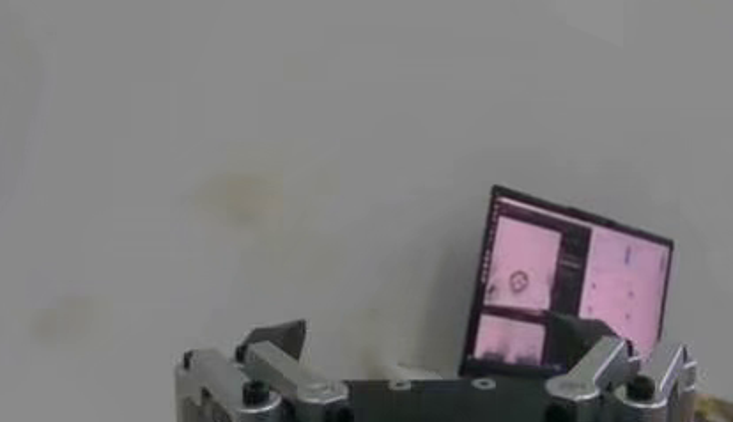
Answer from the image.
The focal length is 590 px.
Work out whether the surface at (618, 325) or the surface at (153, 405) is the more distant one. Reply in plain English.
Answer: My answer is the surface at (618, 325).
How far into the scene is the surface at (324, 213), counting from the camera (centimeters)? Reply in plain English.
Answer: I'd estimate 78.7 cm.
Tell me how far into the scene the surface at (323, 52) sits, measured from the camera. I need it in centimeters. Reply in plain English.
Answer: It's 77.3 cm away.
Distance of the surface at (172, 133) from camera < 200 cm?
Answer: Yes
Can you tell how far the surface at (640, 208) is from the camera (centimeters)? Reply in plain English.
Answer: Roughly 97.8 cm.
